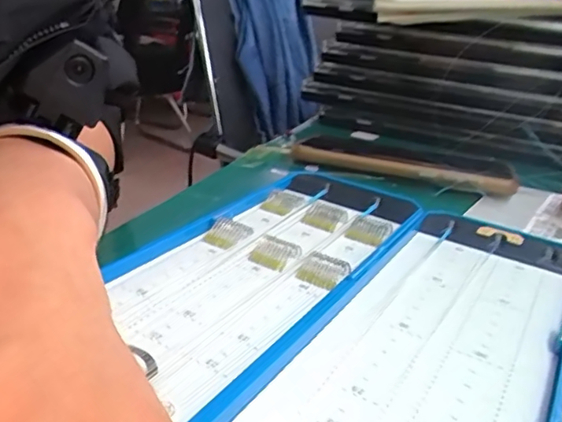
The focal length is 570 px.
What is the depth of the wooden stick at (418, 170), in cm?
42.4
